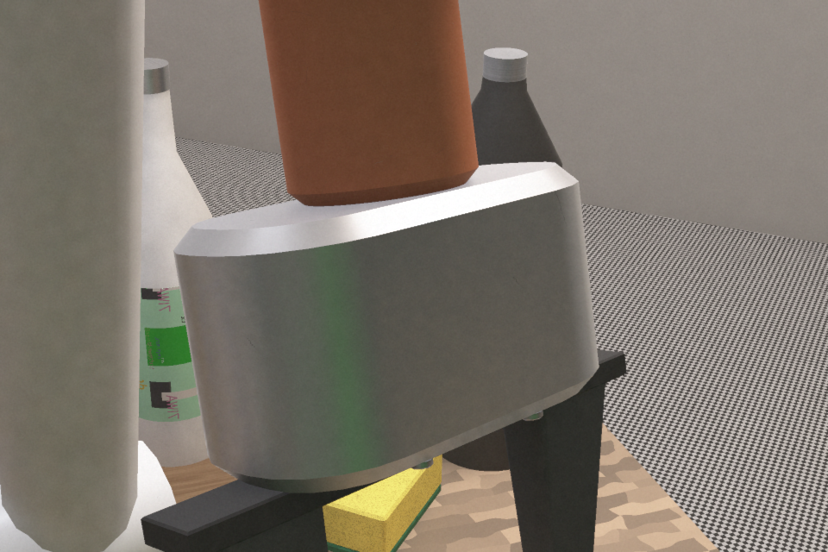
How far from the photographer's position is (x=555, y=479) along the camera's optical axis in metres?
0.29

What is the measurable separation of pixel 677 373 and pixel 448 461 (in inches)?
62.81

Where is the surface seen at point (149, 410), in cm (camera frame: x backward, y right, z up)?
(-88.6, -19.6, -10.0)

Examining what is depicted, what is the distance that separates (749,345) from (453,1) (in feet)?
7.93

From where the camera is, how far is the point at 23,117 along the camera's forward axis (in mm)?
402

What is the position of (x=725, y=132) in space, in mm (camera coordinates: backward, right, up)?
(-3034, 790, 364)

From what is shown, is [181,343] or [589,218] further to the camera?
[589,218]

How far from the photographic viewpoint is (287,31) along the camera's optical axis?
23.7 centimetres

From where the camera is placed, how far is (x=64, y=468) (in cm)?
50.3

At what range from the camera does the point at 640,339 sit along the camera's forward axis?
256.3cm

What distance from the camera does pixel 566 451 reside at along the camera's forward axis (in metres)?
0.29

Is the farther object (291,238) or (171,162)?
(171,162)

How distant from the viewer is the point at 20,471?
50.9 cm

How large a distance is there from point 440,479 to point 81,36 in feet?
1.81

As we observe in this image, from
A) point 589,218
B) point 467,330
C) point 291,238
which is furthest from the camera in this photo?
point 589,218

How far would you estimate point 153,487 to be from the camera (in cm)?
56.4

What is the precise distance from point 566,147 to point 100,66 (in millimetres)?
2882

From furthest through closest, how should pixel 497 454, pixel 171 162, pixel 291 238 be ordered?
1. pixel 497 454
2. pixel 171 162
3. pixel 291 238

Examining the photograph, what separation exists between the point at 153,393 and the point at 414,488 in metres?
0.21

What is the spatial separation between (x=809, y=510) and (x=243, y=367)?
196.3 centimetres

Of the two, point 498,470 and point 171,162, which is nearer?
point 171,162

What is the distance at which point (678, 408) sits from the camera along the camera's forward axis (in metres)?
2.31

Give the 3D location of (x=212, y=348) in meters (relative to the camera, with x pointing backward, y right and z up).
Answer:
(-0.230, -0.039, -0.014)
